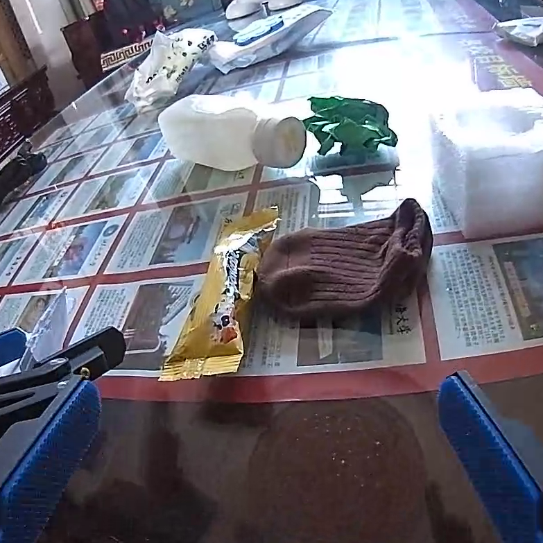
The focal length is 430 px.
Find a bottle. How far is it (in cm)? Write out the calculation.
Position in the image: (220, 132)
Opposite edges: (223, 170), (239, 100)
Size in pixels = √((239 - 223)² + (170 - 100)²) = 72 px
Physical size ≈ 5.6 cm
Distance = focal length × physical size / size in pixels = 430 × 5.6 / 72 = 33.4 cm
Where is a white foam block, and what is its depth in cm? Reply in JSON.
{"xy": [516, 166], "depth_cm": 18.0}
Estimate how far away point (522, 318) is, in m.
0.169
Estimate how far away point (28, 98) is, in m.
1.690
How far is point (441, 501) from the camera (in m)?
0.125
